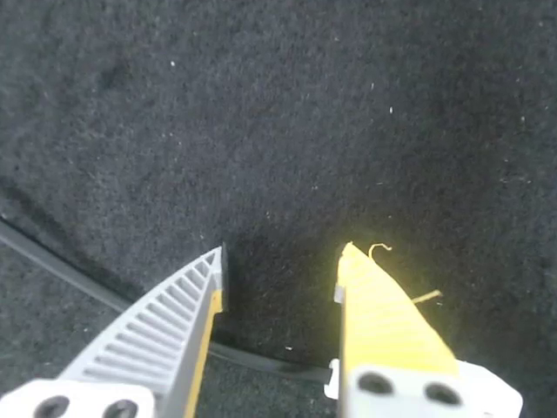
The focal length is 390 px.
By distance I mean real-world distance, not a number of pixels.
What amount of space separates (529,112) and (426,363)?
0.099 metres

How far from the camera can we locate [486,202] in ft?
0.438

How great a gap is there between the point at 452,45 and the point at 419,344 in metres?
0.097

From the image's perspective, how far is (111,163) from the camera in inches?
4.81

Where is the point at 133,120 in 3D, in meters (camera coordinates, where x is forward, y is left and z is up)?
(0.122, 0.041, 0.025)

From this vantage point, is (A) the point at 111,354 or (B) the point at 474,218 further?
(B) the point at 474,218

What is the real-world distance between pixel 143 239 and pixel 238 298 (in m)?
0.036

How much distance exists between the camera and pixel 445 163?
13.1 cm

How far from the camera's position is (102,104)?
0.121 m

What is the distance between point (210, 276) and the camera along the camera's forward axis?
0.105m

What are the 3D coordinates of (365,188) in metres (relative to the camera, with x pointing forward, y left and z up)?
(0.130, -0.032, 0.005)

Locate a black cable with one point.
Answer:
(79, 278)

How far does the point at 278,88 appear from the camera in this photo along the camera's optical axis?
12.5 cm

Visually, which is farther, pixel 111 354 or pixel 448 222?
pixel 448 222

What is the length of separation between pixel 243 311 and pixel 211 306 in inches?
1.07

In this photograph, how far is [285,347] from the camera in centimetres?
13.1

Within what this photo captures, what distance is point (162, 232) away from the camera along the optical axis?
12.5 cm
